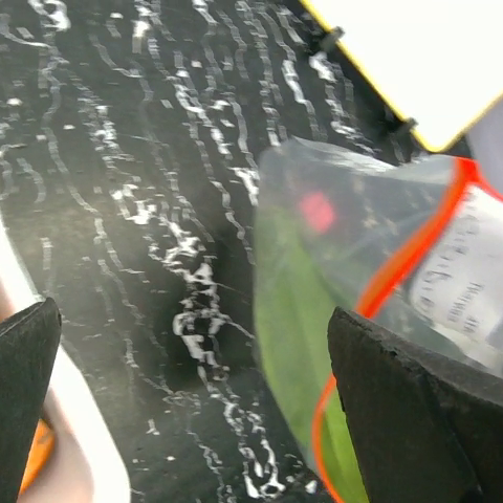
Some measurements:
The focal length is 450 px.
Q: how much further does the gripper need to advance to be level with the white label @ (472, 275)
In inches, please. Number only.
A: 1.5
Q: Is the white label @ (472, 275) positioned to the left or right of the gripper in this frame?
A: right
